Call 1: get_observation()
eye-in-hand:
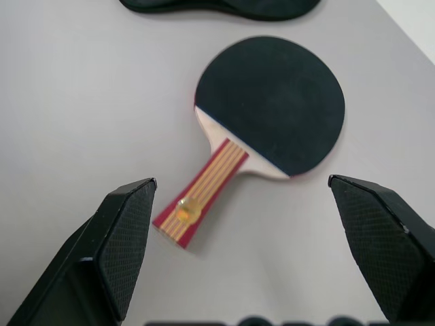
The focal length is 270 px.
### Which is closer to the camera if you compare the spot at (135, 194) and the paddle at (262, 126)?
The spot at (135, 194)

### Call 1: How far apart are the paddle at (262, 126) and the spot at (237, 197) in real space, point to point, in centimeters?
6.8 cm

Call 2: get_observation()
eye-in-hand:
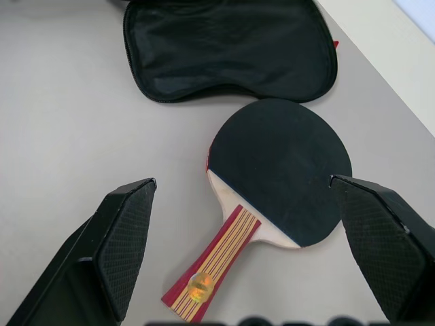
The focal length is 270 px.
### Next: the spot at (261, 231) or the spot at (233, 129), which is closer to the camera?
The spot at (261, 231)

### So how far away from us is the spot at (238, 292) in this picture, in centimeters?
21.8 cm

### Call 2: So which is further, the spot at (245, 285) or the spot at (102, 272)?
The spot at (245, 285)

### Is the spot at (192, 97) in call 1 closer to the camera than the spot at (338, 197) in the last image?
No

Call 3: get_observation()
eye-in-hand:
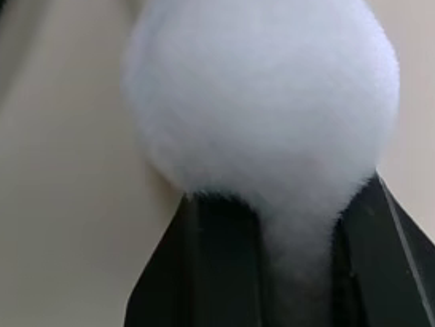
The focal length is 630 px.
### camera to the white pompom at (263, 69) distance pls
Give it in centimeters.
7.1 cm

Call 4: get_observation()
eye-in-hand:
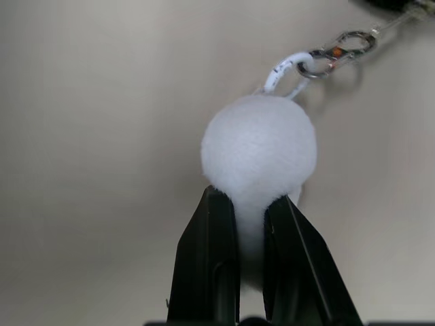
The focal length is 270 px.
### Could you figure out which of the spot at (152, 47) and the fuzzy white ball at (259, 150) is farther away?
The spot at (152, 47)

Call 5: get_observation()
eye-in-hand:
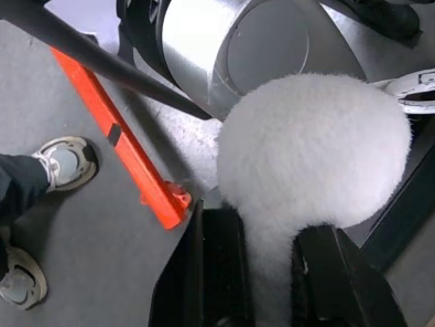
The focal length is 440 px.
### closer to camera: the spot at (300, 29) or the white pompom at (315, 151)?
The white pompom at (315, 151)

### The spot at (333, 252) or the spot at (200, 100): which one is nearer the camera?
The spot at (333, 252)

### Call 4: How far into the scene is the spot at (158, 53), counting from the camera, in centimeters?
10.3 cm

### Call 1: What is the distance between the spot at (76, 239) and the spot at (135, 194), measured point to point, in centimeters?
2.2 cm

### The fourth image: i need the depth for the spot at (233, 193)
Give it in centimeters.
7.3 cm

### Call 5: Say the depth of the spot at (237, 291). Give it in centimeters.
6.7 cm

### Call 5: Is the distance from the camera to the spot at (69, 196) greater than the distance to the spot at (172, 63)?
Yes

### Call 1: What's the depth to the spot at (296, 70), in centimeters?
27.0 cm

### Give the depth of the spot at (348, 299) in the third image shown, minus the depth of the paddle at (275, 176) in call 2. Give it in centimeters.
-18.6 cm

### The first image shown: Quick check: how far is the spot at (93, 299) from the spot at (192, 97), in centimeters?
22.0 cm

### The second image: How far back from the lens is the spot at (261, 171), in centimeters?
25.1 cm

